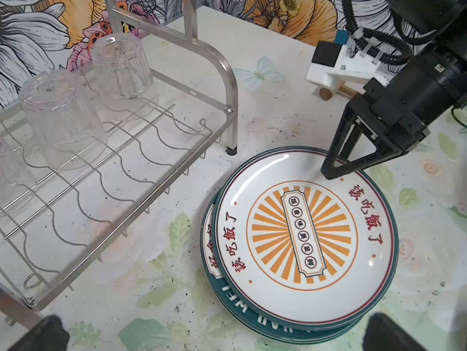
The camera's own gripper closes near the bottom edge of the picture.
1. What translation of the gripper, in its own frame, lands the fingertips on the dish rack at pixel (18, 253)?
Left: 23.4 cm; down: 17.5 cm; forward: 22.6 cm
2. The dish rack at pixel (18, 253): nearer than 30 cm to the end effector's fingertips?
No
